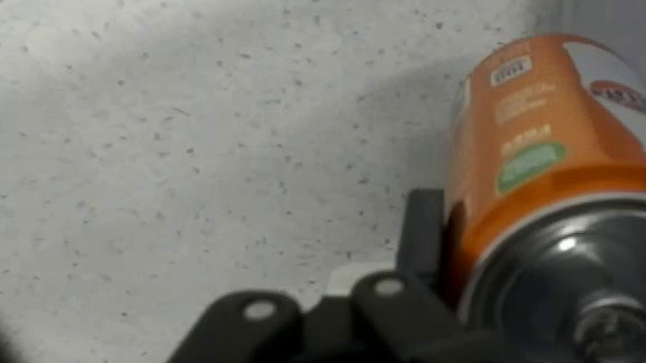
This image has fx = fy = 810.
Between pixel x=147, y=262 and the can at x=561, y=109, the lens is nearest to the can at x=561, y=109.
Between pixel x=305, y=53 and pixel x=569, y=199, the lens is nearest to pixel x=569, y=199.
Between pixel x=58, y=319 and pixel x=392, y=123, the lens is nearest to pixel x=392, y=123.
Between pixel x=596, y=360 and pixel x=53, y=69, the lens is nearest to pixel x=596, y=360.
